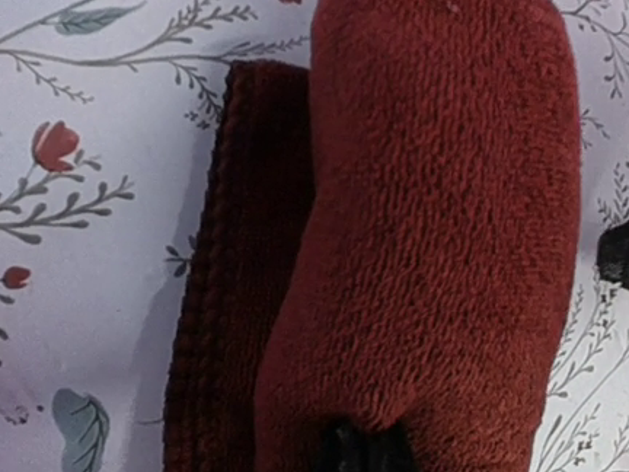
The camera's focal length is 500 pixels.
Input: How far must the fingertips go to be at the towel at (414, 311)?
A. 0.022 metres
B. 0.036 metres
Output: B. 0.036 metres
